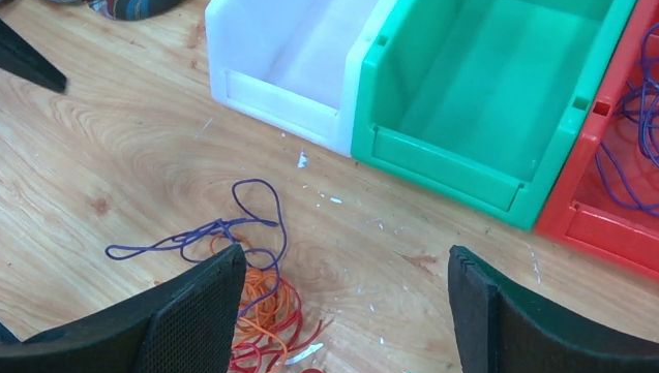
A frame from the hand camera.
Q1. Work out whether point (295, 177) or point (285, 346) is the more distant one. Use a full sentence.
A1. From the camera's viewpoint, the farther of point (295, 177) and point (285, 346) is point (295, 177).

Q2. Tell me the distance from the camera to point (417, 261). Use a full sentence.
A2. The z-distance from the camera to point (417, 261) is 29 cm.

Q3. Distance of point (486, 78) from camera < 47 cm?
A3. yes

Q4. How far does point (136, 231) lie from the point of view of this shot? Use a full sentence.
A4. The depth of point (136, 231) is 36 cm.

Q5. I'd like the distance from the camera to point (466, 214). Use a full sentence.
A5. Seen from the camera, point (466, 214) lies at a depth of 29 cm.

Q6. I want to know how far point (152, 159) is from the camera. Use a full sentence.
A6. The camera depth at point (152, 159) is 38 cm.

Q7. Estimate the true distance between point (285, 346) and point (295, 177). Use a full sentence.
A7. The distance separating point (285, 346) and point (295, 177) is roughly 12 cm.

